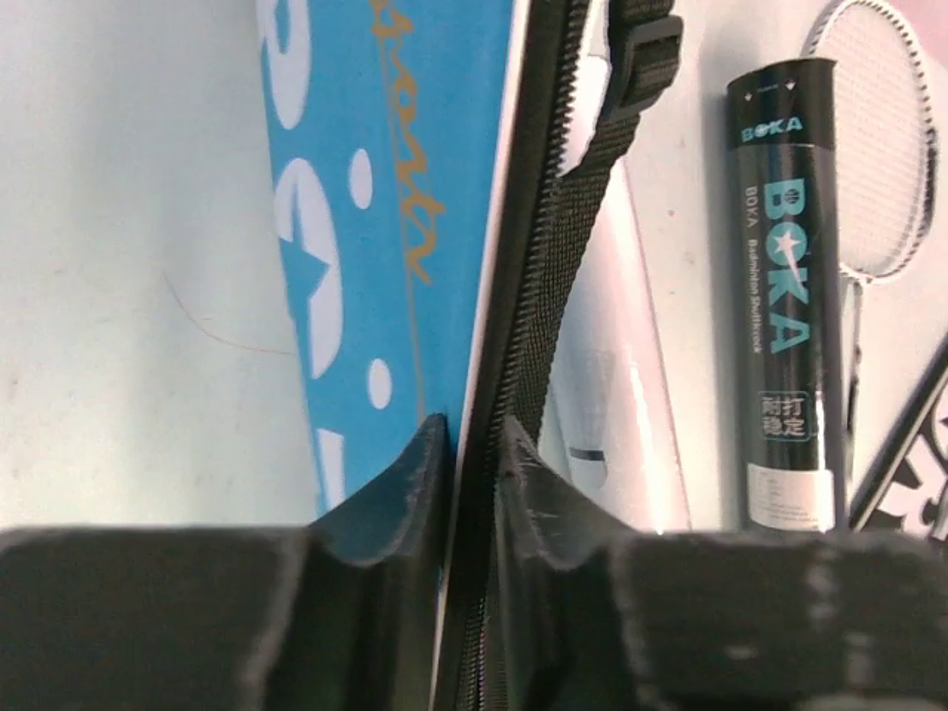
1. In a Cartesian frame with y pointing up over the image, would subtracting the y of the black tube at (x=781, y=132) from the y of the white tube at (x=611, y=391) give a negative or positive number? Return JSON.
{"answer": "negative"}
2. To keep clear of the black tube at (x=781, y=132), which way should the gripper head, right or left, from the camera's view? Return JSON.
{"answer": "left"}
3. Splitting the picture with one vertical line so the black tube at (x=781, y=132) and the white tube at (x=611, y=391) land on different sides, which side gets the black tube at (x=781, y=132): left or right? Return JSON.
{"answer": "right"}
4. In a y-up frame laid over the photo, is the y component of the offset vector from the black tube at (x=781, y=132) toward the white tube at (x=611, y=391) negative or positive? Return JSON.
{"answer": "negative"}
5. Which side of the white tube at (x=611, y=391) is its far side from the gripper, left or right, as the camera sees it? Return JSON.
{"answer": "right"}
